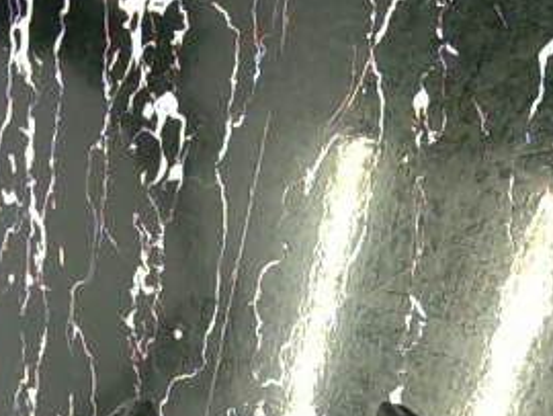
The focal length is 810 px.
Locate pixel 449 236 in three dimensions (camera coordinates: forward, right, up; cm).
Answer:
(27.0, 5.8, -1.0)

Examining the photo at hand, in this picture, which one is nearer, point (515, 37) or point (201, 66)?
point (515, 37)

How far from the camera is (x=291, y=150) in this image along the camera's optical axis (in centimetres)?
31.8

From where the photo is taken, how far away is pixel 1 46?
469 mm

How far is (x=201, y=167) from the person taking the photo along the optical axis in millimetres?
355

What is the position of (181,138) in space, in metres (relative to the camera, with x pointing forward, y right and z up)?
(0.364, -0.042, 0.030)

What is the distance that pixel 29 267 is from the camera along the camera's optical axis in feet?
1.514

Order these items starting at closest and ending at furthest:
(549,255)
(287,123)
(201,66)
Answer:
(549,255) < (287,123) < (201,66)

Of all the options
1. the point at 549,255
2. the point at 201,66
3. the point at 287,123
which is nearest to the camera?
the point at 549,255

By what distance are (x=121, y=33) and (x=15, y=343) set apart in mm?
204

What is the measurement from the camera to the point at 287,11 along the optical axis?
0.318m

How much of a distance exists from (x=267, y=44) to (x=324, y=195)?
0.216 ft

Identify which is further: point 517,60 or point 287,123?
point 287,123

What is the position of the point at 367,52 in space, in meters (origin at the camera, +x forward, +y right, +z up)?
(0.292, 0.032, 0.054)

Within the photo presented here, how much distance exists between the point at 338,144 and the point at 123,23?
0.469ft

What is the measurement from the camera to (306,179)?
1.028 ft

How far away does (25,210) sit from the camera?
461 mm

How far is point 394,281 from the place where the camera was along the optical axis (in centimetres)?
28.6

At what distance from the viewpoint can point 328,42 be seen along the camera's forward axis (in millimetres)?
304

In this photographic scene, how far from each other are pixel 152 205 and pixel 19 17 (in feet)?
0.498

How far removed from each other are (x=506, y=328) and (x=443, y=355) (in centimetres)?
2.6

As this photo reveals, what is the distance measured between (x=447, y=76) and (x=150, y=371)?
0.206 m

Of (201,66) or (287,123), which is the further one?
(201,66)
